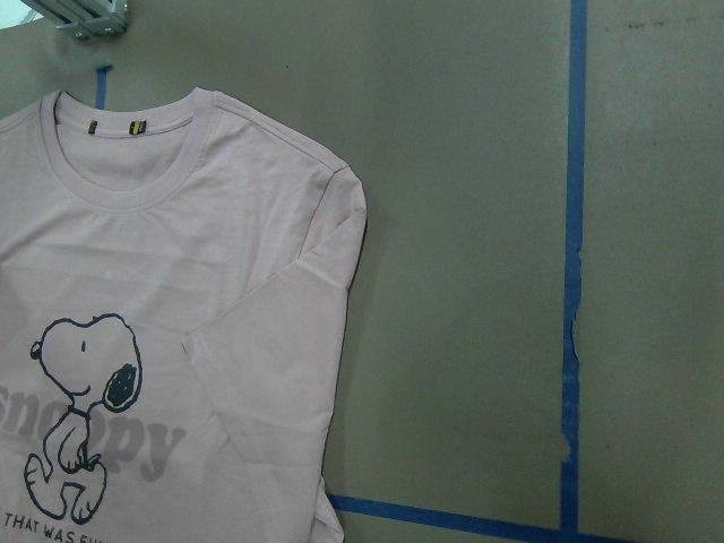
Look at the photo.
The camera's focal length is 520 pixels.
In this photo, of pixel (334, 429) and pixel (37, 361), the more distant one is pixel (37, 361).
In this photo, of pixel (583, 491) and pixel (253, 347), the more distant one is pixel (253, 347).
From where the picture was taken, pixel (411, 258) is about 14.4 inches away.
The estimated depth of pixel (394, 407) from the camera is 14.0 inches.
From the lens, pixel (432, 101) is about 14.7 inches away.
